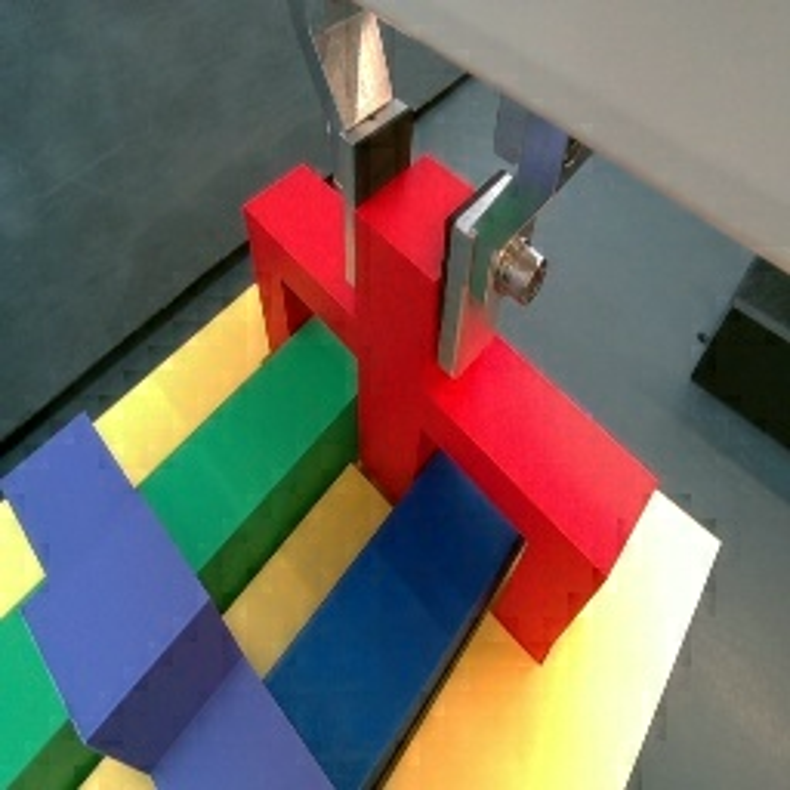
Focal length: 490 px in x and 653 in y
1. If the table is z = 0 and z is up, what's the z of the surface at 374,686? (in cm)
approx. 8.2 centimeters
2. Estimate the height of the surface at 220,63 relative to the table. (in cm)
approx. 7.5 centimeters
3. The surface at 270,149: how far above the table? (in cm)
approx. 3.5 centimeters
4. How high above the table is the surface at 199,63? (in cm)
approx. 7.9 centimeters
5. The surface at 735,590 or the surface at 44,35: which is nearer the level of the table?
the surface at 735,590
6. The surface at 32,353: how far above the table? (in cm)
approx. 2.5 centimeters
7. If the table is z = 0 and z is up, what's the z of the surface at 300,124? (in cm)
approx. 3.6 centimeters
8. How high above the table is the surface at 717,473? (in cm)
approx. 0.0 centimeters
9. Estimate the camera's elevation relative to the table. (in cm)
approx. 23.3 centimeters
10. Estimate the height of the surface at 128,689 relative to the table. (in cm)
approx. 12.8 centimeters
